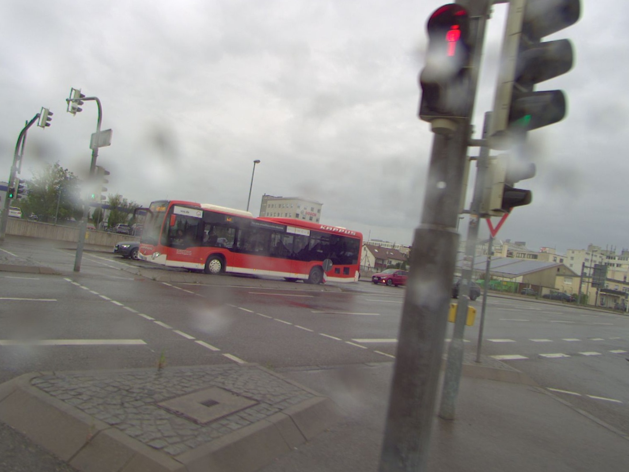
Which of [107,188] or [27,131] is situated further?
[27,131]

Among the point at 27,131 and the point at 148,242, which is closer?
the point at 148,242

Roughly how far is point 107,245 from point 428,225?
2957cm

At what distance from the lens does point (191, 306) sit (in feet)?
32.6

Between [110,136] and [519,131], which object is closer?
[519,131]

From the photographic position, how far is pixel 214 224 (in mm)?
21502

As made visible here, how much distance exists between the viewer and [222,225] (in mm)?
20295

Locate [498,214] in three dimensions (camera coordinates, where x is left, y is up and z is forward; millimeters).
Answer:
(-1906, 212, 4643)

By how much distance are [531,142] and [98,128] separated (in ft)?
46.2

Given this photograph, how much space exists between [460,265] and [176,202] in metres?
16.7

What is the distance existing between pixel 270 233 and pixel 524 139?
18.8 metres

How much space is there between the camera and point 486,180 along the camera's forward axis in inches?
188

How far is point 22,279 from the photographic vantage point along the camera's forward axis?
10.1 metres

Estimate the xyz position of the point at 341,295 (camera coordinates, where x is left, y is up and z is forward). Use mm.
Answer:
(-1195, -2568, 19751)

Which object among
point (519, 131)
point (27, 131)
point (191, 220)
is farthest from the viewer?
point (27, 131)

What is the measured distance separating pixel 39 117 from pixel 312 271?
1479 centimetres

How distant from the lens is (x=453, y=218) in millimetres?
2589

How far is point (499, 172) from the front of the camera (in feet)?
15.2

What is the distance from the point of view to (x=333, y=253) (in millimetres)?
24298

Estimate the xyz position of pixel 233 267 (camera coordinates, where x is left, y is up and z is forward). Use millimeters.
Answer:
(3716, -1397, 19759)

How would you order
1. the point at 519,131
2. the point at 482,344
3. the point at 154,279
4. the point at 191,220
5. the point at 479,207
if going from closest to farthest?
the point at 519,131, the point at 479,207, the point at 482,344, the point at 154,279, the point at 191,220

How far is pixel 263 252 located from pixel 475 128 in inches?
755

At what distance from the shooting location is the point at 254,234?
23489mm
